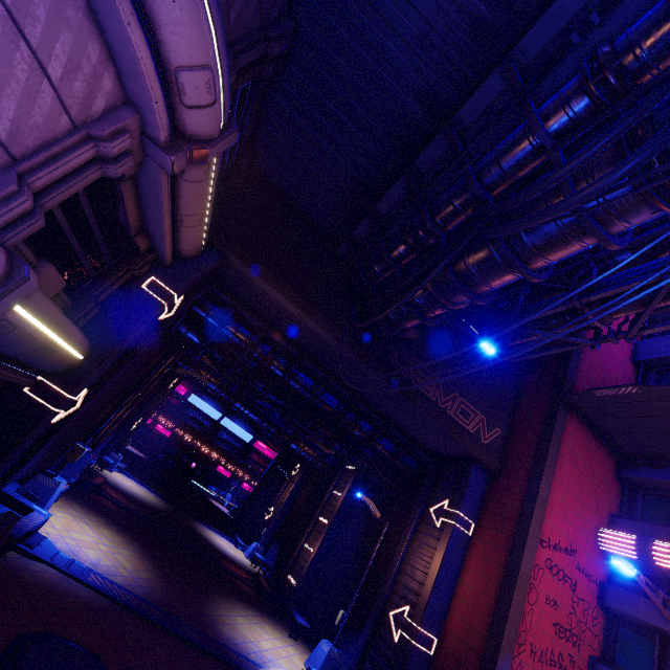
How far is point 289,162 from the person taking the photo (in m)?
11.3

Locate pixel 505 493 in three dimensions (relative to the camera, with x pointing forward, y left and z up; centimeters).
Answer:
(1265, -642, -599)

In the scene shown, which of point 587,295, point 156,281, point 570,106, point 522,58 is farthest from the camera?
point 587,295

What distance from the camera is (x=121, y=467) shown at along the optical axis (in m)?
22.7

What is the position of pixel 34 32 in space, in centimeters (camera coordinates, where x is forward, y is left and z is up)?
(420, 378, 379)

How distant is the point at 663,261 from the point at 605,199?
6587 mm

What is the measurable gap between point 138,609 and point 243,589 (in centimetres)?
913

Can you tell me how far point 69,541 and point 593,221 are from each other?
50.8 ft

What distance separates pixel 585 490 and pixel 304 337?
12.2 meters

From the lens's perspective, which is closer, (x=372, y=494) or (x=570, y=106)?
(x=570, y=106)

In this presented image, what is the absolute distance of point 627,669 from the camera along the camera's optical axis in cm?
1051

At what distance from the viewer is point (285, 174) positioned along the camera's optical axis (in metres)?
11.8

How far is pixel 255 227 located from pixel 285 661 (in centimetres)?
1539

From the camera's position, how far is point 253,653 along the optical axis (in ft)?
35.7

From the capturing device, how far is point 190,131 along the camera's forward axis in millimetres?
6191

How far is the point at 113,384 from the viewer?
1338 centimetres

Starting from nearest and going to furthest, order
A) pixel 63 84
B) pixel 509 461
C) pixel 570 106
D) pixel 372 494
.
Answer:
pixel 63 84
pixel 570 106
pixel 509 461
pixel 372 494

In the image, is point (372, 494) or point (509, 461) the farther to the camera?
point (372, 494)

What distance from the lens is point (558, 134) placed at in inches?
236

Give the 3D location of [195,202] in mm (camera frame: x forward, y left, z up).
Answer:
(8227, 3432, 3252)

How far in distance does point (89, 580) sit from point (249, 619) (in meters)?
7.47

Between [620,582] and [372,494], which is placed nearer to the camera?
[620,582]

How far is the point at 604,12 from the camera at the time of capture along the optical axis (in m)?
5.28
